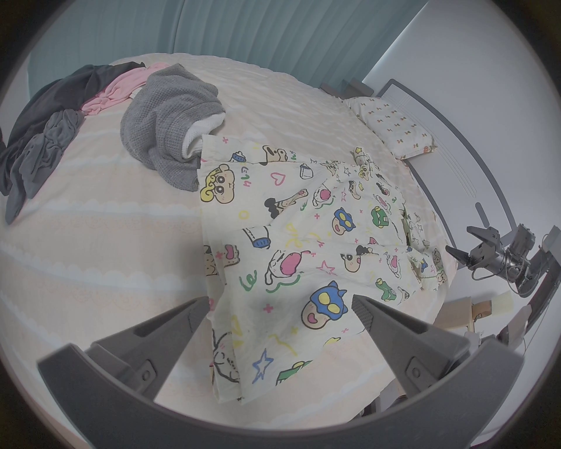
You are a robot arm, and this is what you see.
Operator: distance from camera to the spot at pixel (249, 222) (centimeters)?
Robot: 16.8
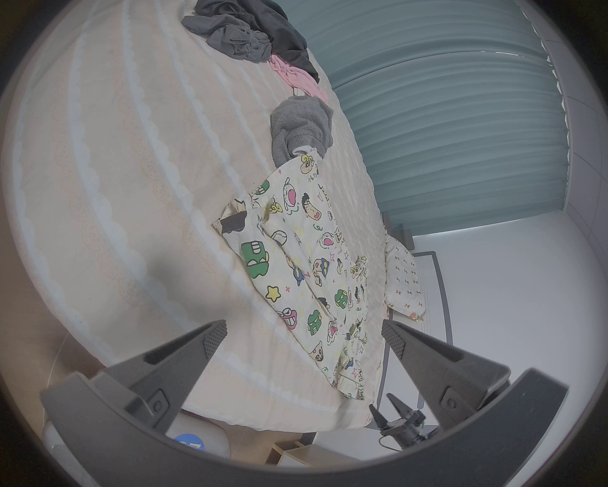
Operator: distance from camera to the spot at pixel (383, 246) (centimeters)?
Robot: 115.7
